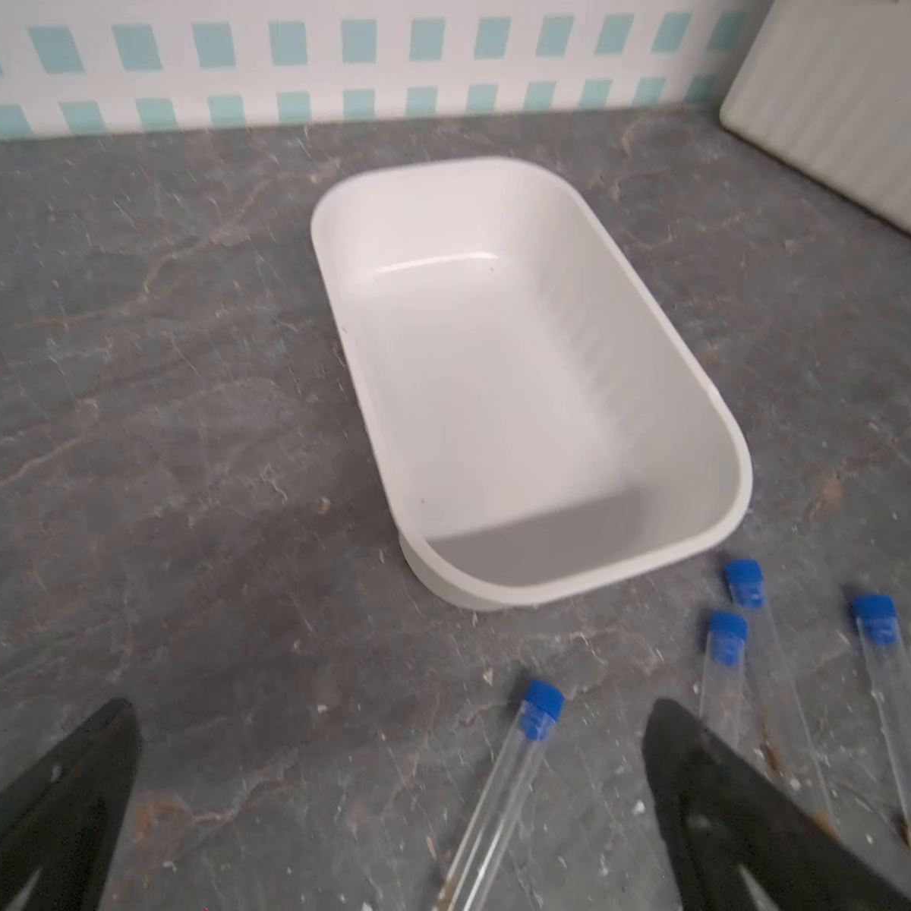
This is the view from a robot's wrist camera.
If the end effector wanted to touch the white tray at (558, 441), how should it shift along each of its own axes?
10.0cm right, then 4.3cm down, then 19.9cm forward.

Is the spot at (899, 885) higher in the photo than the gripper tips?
Nope.

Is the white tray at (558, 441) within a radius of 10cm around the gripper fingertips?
Nope.

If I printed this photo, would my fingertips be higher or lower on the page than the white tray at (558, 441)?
Lower.

